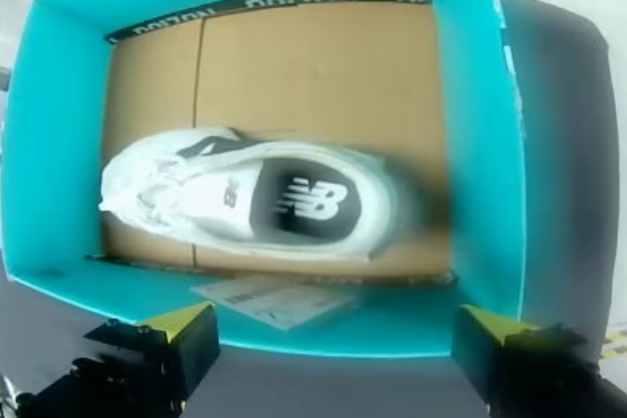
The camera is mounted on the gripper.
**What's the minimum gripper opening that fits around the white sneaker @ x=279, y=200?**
About 8.0 centimeters.

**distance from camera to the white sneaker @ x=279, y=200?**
About 25.0 centimeters.

